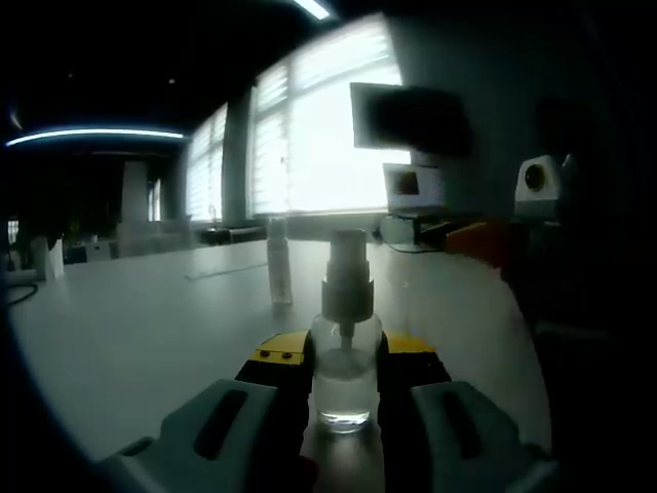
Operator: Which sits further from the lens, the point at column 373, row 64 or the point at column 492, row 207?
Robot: The point at column 373, row 64
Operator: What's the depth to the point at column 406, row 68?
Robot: 39.6 inches
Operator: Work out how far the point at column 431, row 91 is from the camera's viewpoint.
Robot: 33.2 inches
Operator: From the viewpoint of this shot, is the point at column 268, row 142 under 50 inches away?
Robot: No
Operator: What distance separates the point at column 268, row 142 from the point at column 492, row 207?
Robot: 79.9 inches
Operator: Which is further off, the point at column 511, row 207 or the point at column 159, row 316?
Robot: The point at column 511, row 207
